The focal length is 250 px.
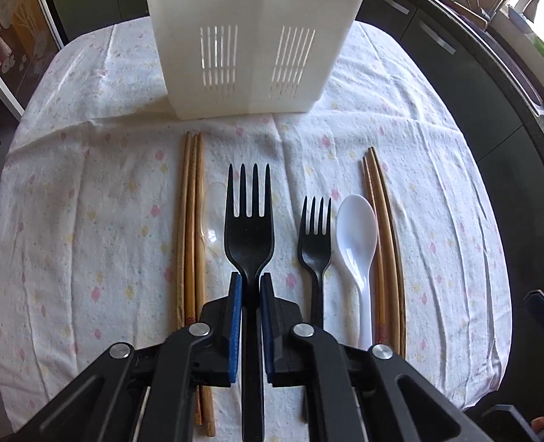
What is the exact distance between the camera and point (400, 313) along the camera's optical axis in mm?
182

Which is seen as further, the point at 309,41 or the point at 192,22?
the point at 309,41

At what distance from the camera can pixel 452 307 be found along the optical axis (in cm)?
19.3

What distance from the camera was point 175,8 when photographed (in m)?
0.101

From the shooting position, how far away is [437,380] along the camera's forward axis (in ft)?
0.548

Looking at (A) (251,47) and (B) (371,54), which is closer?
(A) (251,47)

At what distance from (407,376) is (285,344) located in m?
0.041

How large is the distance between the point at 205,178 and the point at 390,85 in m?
0.276

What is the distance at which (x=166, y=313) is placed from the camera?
0.513 ft

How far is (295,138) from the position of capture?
211 millimetres

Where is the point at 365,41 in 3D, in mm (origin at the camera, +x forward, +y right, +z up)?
(318, 161, 290)

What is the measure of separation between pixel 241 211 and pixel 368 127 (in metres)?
0.178

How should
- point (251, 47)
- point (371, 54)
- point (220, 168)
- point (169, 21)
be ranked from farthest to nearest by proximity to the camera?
point (371, 54)
point (220, 168)
point (251, 47)
point (169, 21)

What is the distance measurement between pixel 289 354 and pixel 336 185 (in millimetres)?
163

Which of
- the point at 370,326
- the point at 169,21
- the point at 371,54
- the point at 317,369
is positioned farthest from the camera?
the point at 371,54

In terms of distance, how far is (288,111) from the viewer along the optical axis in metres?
0.225

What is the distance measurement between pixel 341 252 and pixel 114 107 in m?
0.253

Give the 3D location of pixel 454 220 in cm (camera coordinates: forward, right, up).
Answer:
(22.4, 19.8, 0.0)

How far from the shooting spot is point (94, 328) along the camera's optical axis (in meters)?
0.140

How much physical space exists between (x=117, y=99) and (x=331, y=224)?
24.4 centimetres

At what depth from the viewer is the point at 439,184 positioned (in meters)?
0.237

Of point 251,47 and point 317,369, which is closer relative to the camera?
point 317,369

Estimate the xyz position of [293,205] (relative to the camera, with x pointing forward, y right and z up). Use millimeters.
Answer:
(197, 17, 12)
